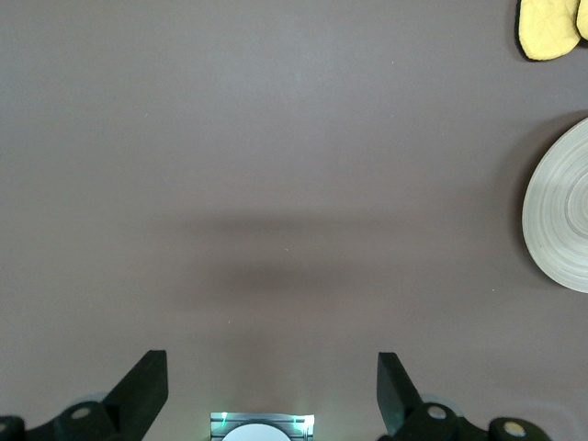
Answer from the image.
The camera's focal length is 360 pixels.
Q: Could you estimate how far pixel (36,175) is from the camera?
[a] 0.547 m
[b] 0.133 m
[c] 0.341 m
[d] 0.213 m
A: a
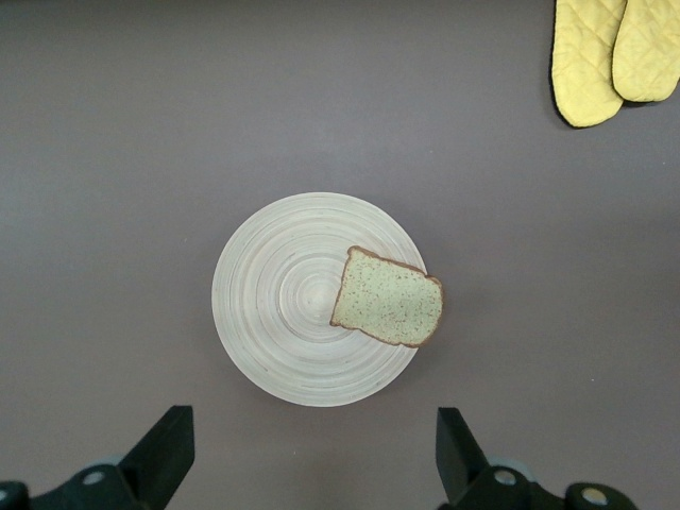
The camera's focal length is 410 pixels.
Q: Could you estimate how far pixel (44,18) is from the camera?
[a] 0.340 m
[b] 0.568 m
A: b
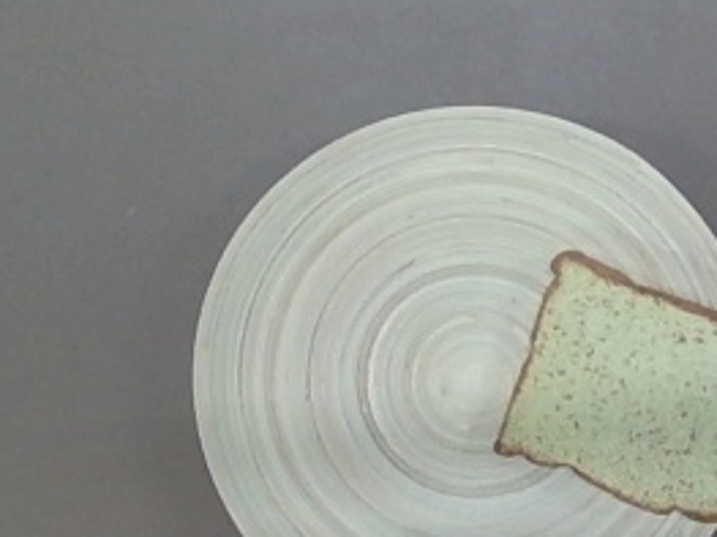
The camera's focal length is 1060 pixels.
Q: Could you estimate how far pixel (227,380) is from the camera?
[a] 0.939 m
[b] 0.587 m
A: b
